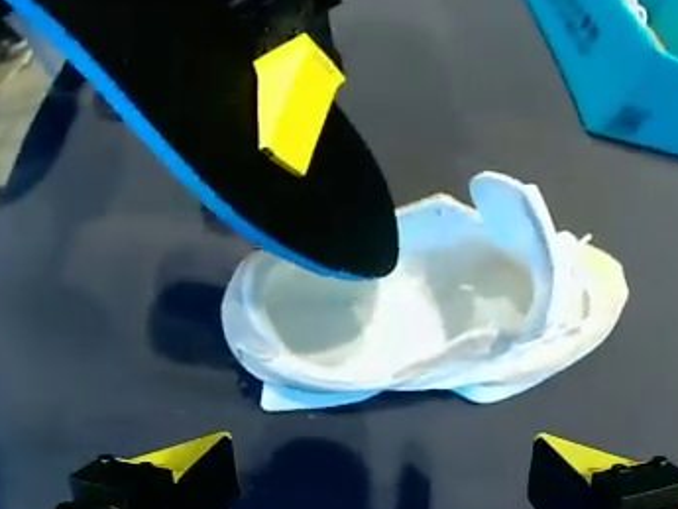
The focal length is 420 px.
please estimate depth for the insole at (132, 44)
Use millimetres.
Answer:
about 76 mm
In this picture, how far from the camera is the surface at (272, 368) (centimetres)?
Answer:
about 18.9 cm
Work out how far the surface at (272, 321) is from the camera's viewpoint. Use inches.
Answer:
about 7.5 in
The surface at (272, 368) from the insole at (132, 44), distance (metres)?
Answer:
about 0.152 m
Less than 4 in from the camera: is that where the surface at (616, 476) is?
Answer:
yes
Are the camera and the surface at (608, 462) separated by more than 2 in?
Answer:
yes
